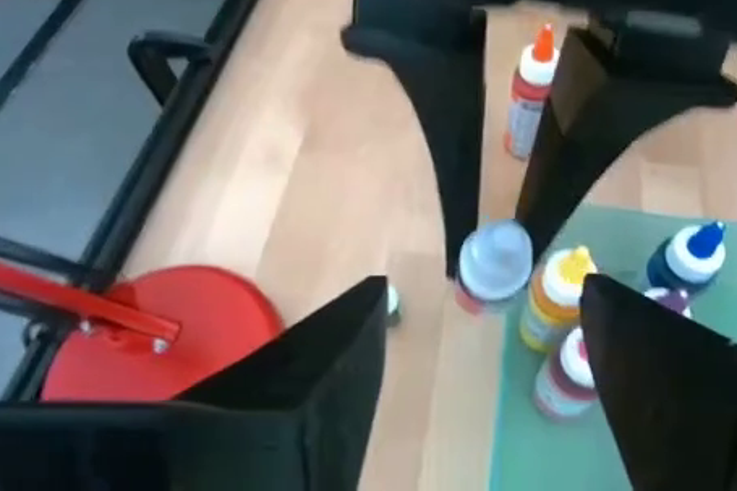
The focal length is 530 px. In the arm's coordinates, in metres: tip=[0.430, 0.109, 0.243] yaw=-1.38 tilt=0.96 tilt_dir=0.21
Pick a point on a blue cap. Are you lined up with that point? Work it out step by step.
Blue cap: at (708, 237)
Going straight down, the gripper lands at: (490, 296)
Gap right in the image ~ 0.125 m
Gap up in the image ~ 0.095 m
Image right, in the arm's axes = (cos(yaw), sin(yaw)) = (cos(-1.38), sin(-1.38)) = (0.190, -0.982)
Image up, in the arm's axes = (-sin(yaw), cos(yaw)) = (0.982, 0.190)
Move = gap right * image right + gap up * image up = 0.125 * (0.190, -0.982) + 0.095 * (0.982, 0.190) = (0.117, -0.105) m
Goal = tip + move = (0.430, 0.109) + (0.117, -0.105) = (0.547, 0.004) m
Length of the move = sqrt(0.117**2 + (-0.105)**2) = 0.157 m
Lined up (within 0.02 m)? 0.157 >= 0.02, so no
